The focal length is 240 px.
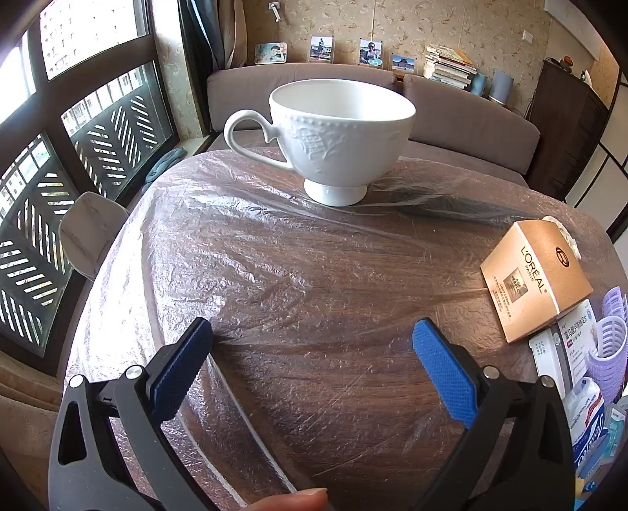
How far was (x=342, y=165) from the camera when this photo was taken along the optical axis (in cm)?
11.7

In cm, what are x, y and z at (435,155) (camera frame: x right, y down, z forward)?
(61.2, -50.7, 100.7)

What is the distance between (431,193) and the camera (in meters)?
0.17

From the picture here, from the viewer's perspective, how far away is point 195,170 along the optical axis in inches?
7.63

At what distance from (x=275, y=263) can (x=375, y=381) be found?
0.08m

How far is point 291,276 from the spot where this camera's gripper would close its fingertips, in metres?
0.03

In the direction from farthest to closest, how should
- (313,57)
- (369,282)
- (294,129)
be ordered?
(313,57)
(369,282)
(294,129)

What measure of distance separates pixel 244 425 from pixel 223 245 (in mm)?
104

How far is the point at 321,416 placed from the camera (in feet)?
0.30

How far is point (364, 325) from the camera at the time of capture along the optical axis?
11.6cm

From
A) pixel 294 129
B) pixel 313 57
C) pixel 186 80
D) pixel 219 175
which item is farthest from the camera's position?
pixel 313 57

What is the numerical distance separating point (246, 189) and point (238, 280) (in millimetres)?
79

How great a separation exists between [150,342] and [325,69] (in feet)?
3.89

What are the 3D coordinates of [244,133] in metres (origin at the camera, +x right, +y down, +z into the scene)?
(-0.348, -0.634, 1.091)

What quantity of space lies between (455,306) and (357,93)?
0.507ft

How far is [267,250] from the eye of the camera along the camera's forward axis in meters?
0.14

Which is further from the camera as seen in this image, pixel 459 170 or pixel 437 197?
pixel 459 170

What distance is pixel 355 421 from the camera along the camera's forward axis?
8.9 centimetres

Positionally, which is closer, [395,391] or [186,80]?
[395,391]

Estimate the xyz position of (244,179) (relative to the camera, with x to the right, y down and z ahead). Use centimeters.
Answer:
(-5.4, -6.2, 18.1)

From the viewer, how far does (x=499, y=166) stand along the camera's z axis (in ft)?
3.38

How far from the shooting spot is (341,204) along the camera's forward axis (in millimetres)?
162

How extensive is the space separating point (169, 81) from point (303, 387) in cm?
139.4

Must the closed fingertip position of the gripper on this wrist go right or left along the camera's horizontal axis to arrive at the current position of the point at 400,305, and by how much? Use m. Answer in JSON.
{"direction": "right", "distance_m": 0.048}

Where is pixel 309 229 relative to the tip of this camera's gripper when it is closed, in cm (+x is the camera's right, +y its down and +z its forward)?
(-0.1, -5.2, 2.1)

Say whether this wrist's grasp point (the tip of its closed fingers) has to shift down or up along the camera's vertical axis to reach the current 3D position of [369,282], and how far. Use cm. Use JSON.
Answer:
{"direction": "up", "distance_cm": 2.1}

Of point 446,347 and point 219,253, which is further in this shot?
point 219,253
